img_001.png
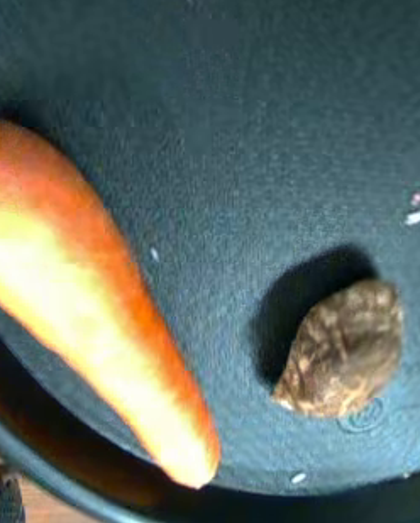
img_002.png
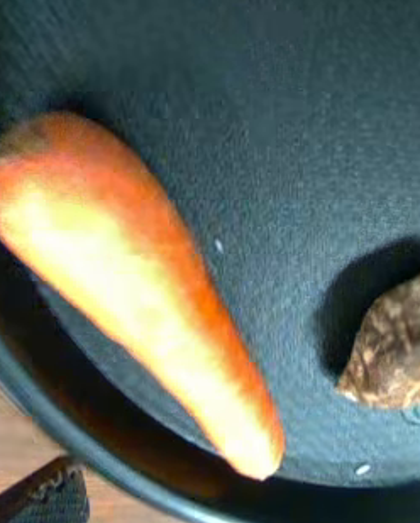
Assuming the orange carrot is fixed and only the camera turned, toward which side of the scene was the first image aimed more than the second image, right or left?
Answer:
Right.
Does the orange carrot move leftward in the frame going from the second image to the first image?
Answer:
Yes.
